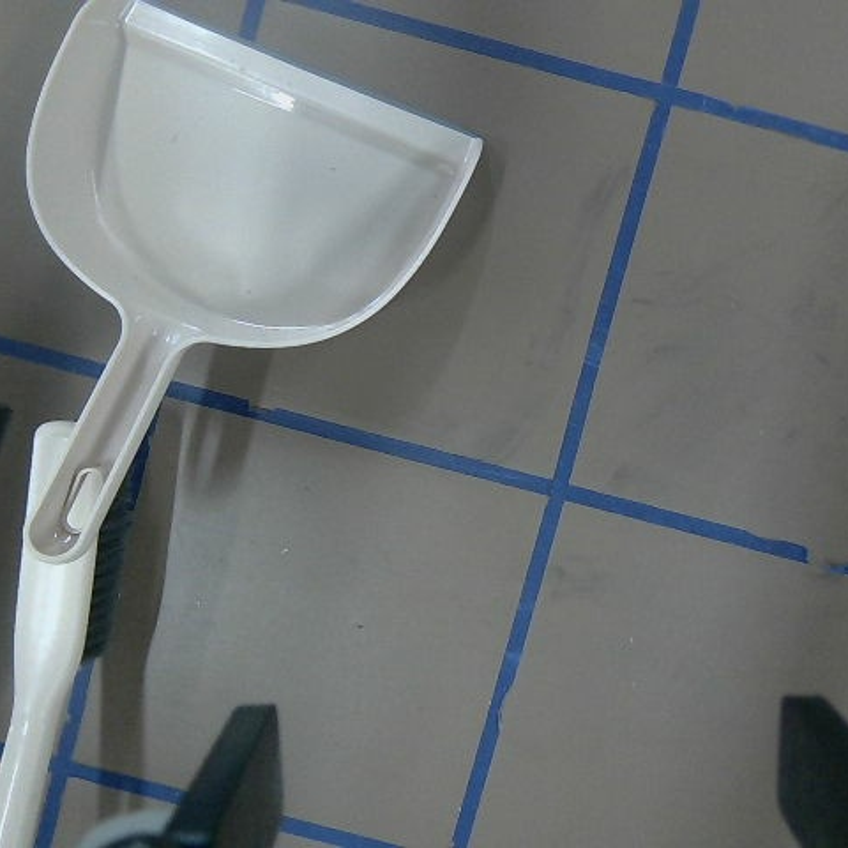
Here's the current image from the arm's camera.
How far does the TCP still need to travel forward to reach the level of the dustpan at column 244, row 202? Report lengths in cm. 32.8 cm.
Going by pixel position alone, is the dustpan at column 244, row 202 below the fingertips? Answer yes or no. No.
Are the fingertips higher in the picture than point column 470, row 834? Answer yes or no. Yes.
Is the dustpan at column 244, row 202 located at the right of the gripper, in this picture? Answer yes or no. No.
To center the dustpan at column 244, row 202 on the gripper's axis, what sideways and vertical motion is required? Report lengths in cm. 14.1 cm left, then 15.7 cm up.
